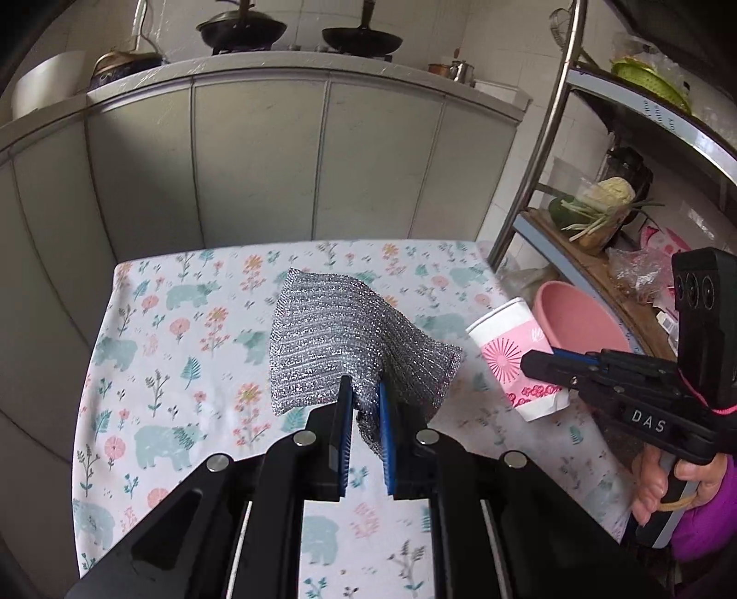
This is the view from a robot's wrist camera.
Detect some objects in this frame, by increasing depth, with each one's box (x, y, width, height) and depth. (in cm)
- pink plastic basin: [533, 281, 98, 72], 43.2 cm
- clear plastic bag: [500, 265, 58, 42], 60.6 cm

